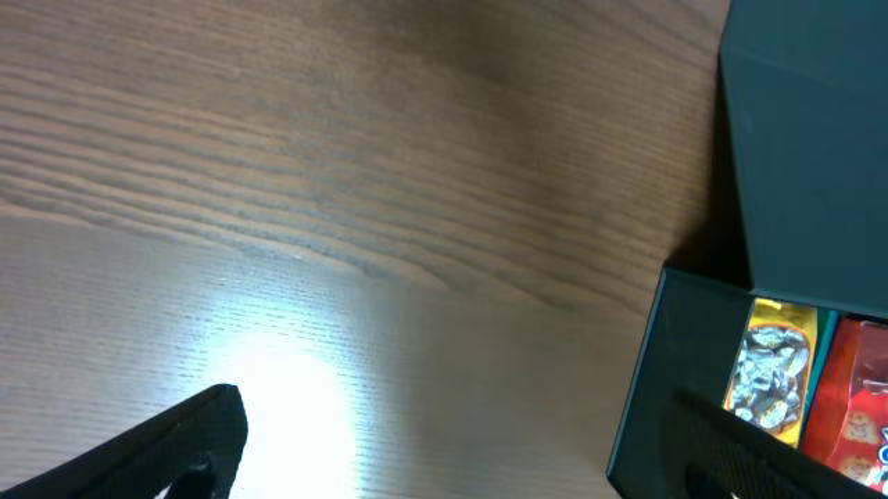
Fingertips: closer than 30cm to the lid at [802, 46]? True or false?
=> false
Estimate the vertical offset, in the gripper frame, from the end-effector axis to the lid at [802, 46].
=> up 6.3cm
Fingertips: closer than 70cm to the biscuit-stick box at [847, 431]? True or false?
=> true
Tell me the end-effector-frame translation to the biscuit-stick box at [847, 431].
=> right 28.3cm, down 18.2cm, forward 15.8cm
